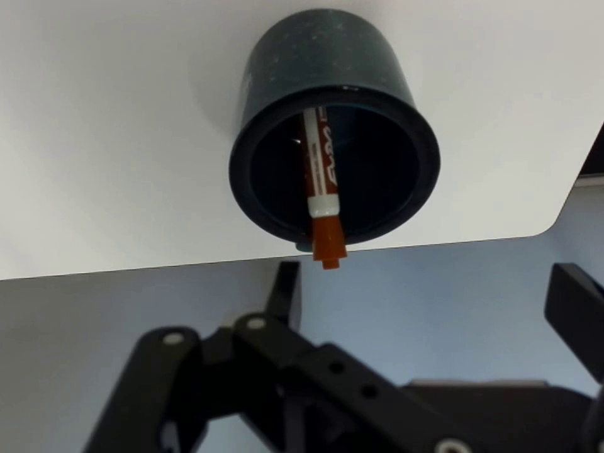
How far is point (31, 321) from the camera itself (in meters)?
1.064

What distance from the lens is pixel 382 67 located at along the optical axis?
21.6 centimetres

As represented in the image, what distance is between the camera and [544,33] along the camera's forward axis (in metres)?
0.264

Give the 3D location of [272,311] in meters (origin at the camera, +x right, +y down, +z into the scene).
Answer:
(-0.008, 0.023, 0.125)

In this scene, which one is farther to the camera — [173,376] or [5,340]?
[5,340]

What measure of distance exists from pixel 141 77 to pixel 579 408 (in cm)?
27.2

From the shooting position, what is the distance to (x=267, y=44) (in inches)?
9.43

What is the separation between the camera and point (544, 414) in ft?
0.275

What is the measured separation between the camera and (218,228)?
1.225 feet

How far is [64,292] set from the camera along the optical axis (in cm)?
111.0

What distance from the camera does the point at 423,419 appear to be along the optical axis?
0.073 metres

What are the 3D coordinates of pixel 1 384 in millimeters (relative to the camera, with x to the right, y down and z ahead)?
(-597, 316, 968)

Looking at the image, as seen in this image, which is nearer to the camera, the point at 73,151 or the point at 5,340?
the point at 73,151

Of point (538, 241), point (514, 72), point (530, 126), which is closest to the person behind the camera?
point (514, 72)

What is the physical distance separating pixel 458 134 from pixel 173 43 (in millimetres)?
191

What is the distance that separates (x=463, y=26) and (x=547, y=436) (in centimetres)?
24.2

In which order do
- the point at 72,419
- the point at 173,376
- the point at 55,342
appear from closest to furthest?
1. the point at 173,376
2. the point at 72,419
3. the point at 55,342

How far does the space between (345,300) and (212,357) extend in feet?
3.081

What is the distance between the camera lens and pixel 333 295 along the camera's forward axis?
1.046m

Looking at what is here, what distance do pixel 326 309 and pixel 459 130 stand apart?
75.6 centimetres

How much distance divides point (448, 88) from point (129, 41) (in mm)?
190

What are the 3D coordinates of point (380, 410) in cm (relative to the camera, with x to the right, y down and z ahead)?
(1.4, 3.1, 7.8)

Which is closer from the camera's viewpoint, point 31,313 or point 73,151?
point 73,151
